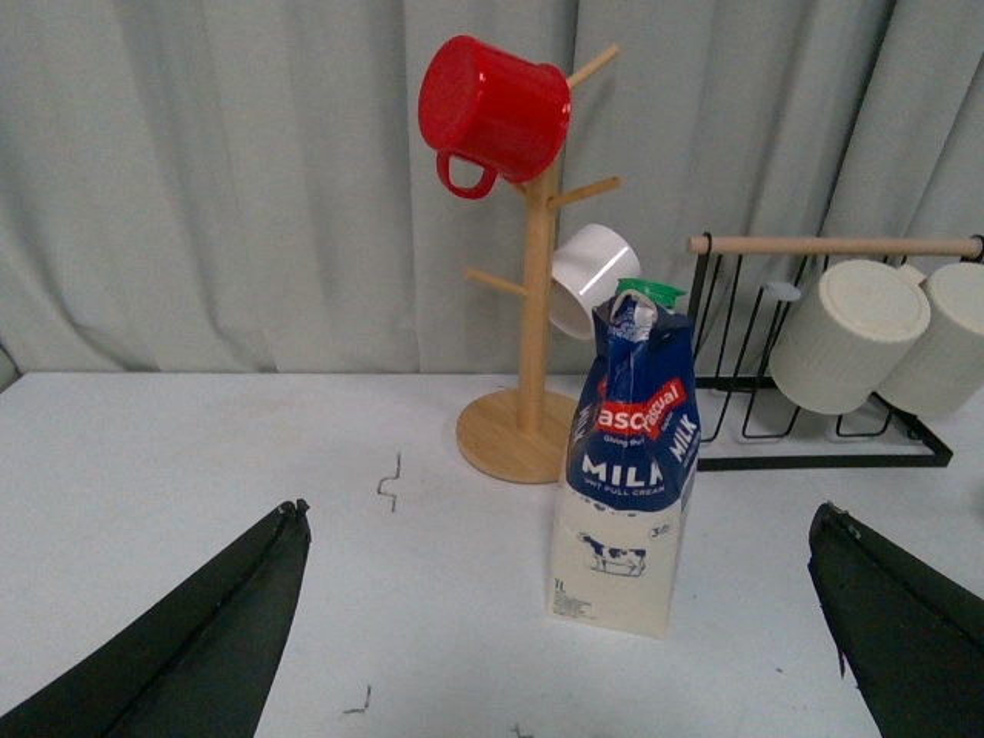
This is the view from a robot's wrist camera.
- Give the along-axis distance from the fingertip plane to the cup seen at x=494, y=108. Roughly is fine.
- 30 centimeters
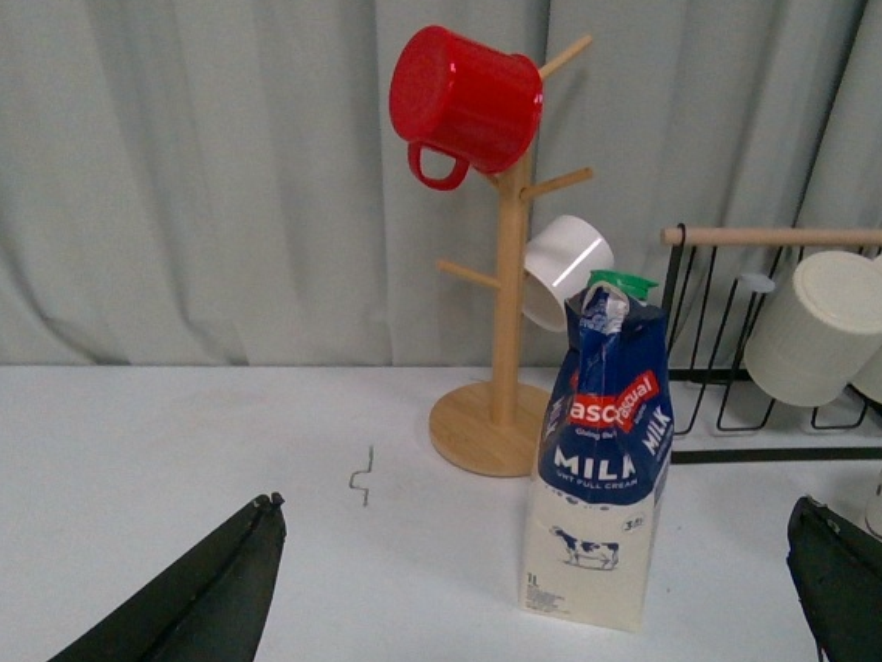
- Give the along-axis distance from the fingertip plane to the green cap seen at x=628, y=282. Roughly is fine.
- 21 centimeters
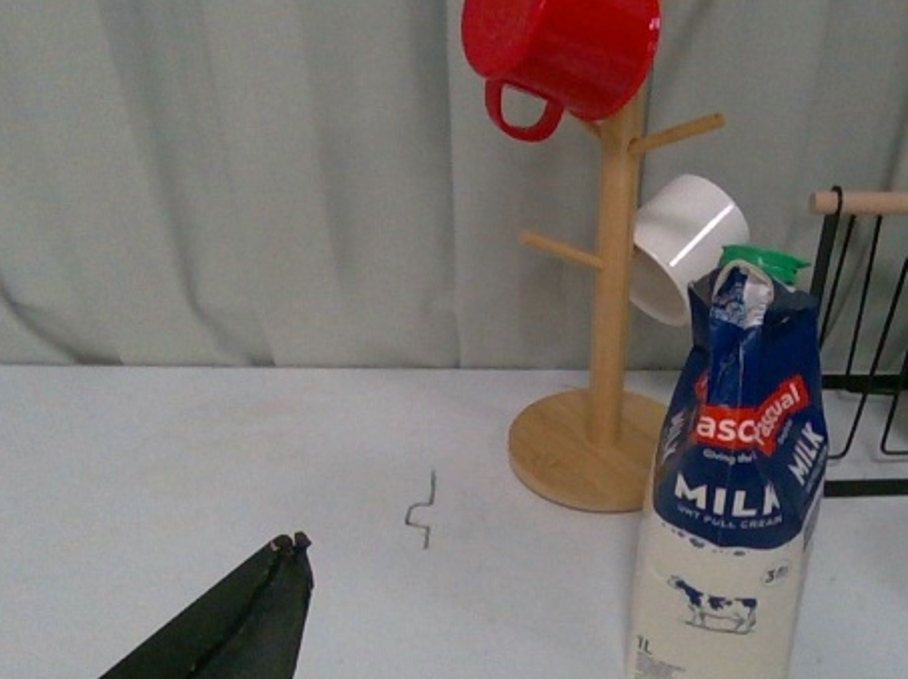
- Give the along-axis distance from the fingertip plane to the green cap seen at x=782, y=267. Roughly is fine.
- 20 centimeters
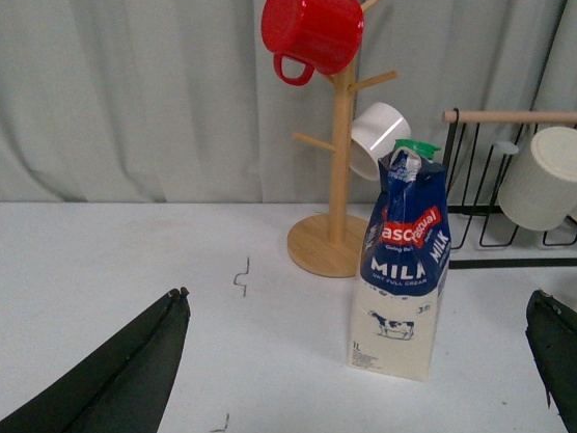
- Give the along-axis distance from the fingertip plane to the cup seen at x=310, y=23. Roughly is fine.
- 30 centimeters
